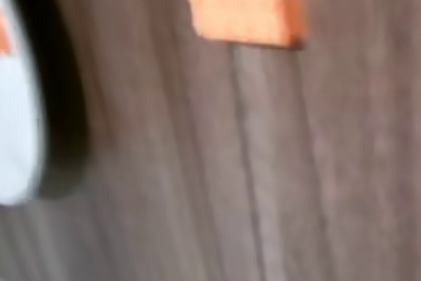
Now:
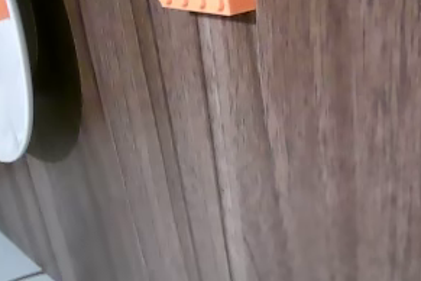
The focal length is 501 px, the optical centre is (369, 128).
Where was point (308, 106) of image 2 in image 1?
[364, 130]
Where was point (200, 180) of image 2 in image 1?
[232, 210]
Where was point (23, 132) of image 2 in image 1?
[30, 171]
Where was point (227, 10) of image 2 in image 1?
[280, 38]
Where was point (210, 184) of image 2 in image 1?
[245, 214]
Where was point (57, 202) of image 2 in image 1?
[57, 239]
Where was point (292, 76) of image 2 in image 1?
[345, 100]
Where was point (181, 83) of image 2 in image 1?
[212, 111]
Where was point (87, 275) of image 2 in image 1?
out of view
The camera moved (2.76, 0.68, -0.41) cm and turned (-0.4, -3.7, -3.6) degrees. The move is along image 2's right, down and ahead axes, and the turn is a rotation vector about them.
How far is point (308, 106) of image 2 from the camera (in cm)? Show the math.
Match in image 1: (364, 130)
Lens distortion: small
Corrected for the turn = (364, 130) rotated by (0.4, 3.7, 3.6) degrees = (396, 127)
Disparity in x = 396 - 308 = 88 px
Pixels from centre = 396 - 369 = 27 px
Depth = (focal length * move right - pixels from centre * move ahead) / disparity = (501 * 2.76 - 27 * (-0.41)) / 88 = (1382.76 - (-11.07)) / 88 = 1393.83 / 88 = 15.8 cm
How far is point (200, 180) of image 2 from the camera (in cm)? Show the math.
Match in image 1: (232, 210)
Lens distortion: small
Corrected for the turn = (232, 210) rotated by (0.4, 3.7, 3.6) degrees = (262, 198)
Disparity in x = 262 - 200 = 62 px
Pixels from centre = 262 - 369 = -107 px
Depth = (focal length * move right - pixels from centre * move ahead) / disparity = (501 * 2.76 - (-107) * (-0.41)) / 62 = (1382.76 - 43.87) / 62 = 1338.89 / 62 = 21.6 cm
